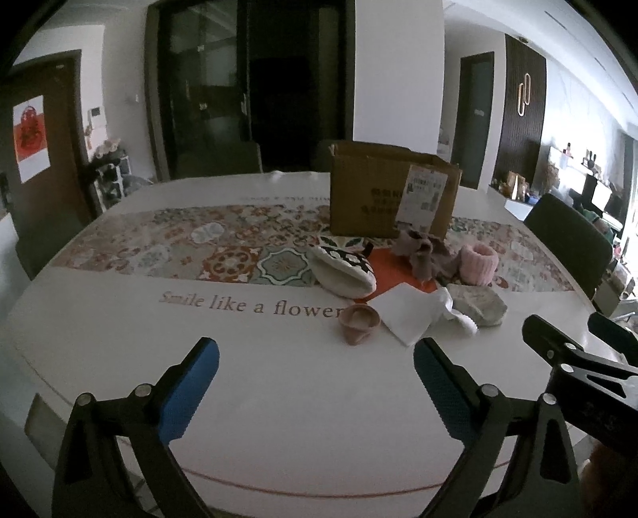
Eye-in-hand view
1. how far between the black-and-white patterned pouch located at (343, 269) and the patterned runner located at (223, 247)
24.2 cm
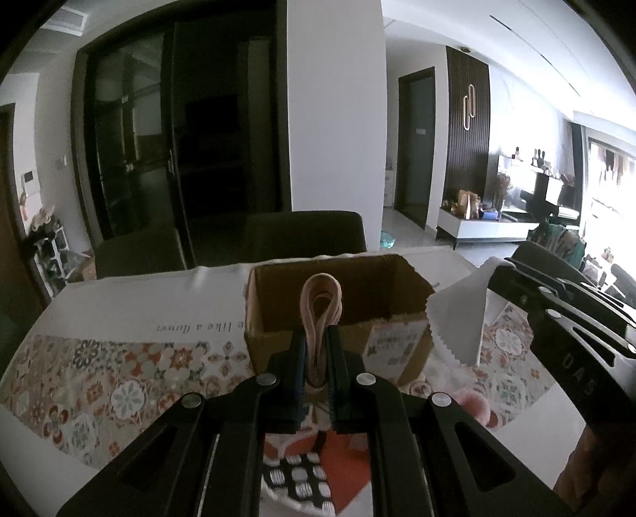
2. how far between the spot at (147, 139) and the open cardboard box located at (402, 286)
170.1 cm
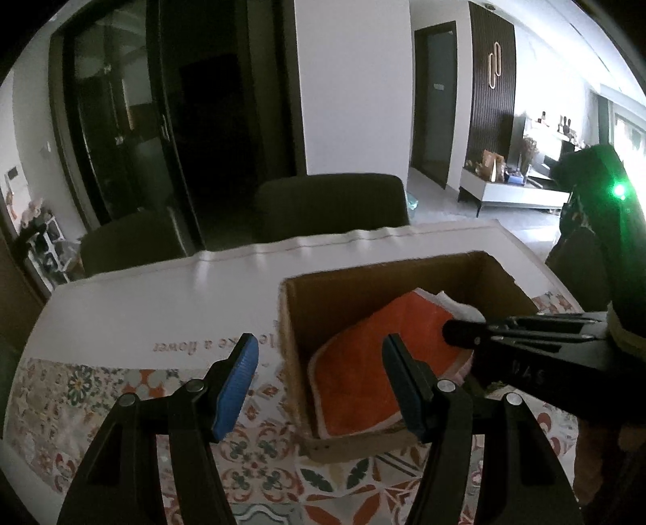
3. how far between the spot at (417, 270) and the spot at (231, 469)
30.9 cm
